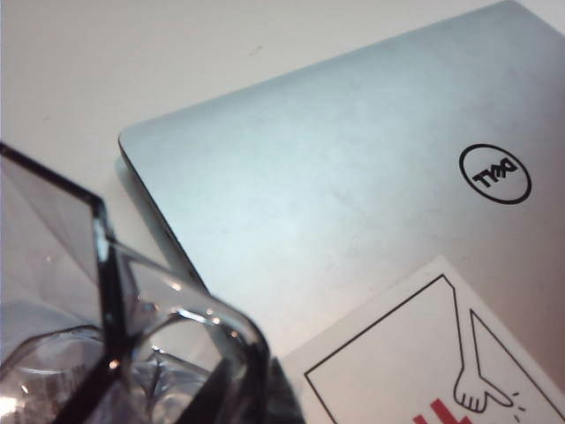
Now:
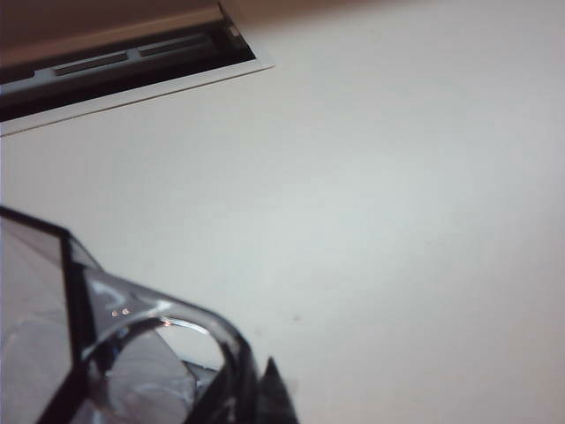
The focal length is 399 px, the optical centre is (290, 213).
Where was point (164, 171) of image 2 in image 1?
out of view
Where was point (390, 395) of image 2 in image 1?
[409, 12]
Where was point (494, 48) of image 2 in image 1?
out of view
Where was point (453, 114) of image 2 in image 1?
out of view
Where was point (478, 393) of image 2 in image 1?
[457, 13]
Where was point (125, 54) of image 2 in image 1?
out of view
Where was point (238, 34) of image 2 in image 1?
out of view
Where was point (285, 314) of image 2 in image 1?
out of view
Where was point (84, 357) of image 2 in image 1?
on the gripper
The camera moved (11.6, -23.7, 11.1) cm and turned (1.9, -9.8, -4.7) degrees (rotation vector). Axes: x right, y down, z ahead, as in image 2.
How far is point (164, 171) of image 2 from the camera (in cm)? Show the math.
In image 1: out of view, so can't triangulate
Depth by eye ≈ 27.7 cm
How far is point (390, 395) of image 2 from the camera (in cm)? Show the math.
In image 1: (409, 12)
Lens distortion: small
With the camera's turn undone = (409, 12) rotated by (-1.9, 9.8, 4.7) degrees = (502, 28)
Shift in y = 28 - 395 = -367 px
Pixels from centre = 28 - 213 = -185 px
Depth = (focal length · move down - pixels from centre · move ahead) / shift = (399 · (-23.7) - (-185) · 11.1) / (-367) = (-9456.3 - (-2053.5)) / (-367) = -7402.8 / (-367) = 20.2 cm
